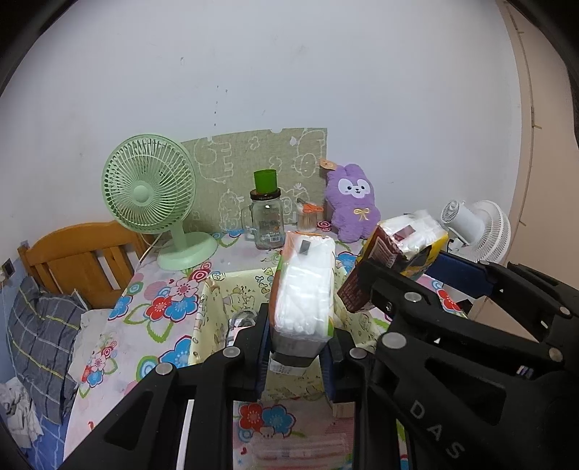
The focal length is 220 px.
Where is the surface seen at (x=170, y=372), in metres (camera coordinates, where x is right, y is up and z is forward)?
(-0.044, -0.043, 0.063)

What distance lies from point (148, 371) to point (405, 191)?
2.747 ft

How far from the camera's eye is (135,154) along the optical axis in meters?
0.306

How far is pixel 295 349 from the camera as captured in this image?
84 mm

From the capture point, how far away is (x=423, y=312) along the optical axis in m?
0.065

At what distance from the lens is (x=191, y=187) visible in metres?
0.396

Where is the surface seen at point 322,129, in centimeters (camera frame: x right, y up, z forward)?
(8.6, 34.1, 54.5)

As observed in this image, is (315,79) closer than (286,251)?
No

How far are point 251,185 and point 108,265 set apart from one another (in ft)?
2.002

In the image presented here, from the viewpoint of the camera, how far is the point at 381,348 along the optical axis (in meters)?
0.052

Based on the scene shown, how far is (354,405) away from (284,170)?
57.1 centimetres

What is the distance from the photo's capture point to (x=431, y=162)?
0.624 metres

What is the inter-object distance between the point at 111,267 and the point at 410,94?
118.3 centimetres

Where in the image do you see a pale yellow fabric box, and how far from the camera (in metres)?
(214, 318), 0.274 metres

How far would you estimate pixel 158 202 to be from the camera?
0.365 meters

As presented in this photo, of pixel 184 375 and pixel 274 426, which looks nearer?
pixel 184 375

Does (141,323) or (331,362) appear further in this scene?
(141,323)

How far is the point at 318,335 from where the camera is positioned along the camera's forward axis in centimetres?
7.6

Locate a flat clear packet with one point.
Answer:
[300,452]
